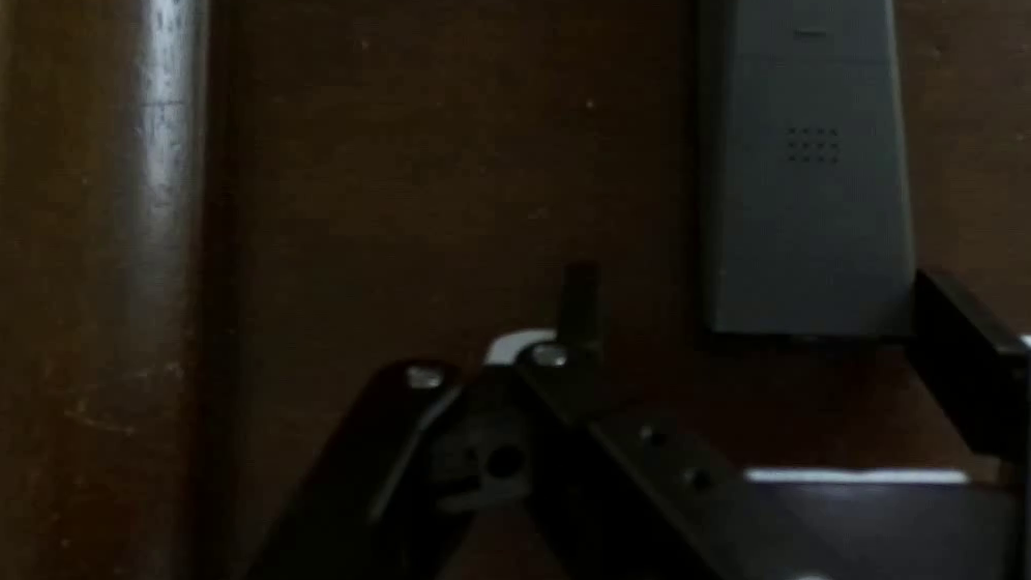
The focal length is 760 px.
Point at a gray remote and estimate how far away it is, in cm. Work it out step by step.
Position in the image: (808, 97)
Edge pixels: (697, 90), (898, 85)
Size in pixels = √((898 − 697)² + (90 − 85)²) = 201 px
Physical size ≈ 4.4 cm
Distance = focal length × physical size ÷ size in pixels = 760 × 4.4 ÷ 201 = 16.6 cm
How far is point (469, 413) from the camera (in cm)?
11.3
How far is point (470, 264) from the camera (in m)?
0.171
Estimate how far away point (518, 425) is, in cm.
11.5
